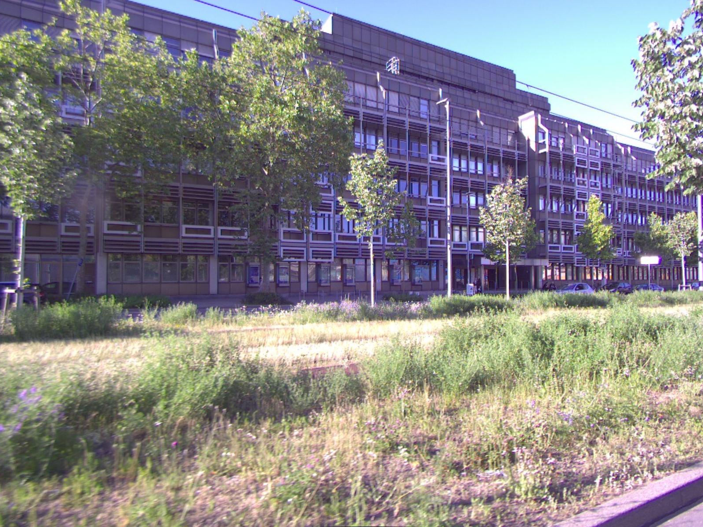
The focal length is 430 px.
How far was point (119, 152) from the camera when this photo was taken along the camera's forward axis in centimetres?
2335

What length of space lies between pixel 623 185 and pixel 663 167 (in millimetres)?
66279

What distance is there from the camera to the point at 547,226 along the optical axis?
5319 cm

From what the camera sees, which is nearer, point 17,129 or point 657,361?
point 657,361

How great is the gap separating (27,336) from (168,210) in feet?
109

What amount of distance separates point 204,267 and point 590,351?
32.4 meters

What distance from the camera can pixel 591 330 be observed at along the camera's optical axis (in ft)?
20.7

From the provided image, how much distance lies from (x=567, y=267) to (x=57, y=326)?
56.0m

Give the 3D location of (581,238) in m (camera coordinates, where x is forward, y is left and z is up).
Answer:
(45.60, -24.91, 2.61)

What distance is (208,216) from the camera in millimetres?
35115

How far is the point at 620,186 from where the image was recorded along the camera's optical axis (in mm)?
56988

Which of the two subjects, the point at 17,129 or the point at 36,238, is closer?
the point at 17,129

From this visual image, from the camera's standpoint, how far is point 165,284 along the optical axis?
33202mm

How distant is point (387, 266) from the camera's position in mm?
42011

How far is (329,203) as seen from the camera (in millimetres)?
38212

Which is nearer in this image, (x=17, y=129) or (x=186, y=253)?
(x=17, y=129)

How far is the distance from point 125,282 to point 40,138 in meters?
22.8

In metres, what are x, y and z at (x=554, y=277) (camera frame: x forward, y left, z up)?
(52.66, -25.25, -1.68)

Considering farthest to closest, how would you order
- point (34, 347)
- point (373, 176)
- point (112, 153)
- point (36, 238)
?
point (36, 238) > point (112, 153) > point (373, 176) > point (34, 347)

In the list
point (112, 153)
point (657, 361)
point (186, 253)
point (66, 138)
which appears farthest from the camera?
point (186, 253)

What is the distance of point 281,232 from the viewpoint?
37282 millimetres

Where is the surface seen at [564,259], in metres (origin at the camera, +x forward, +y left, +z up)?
(53.94, -27.20, 0.44)

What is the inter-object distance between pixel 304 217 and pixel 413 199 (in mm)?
16155
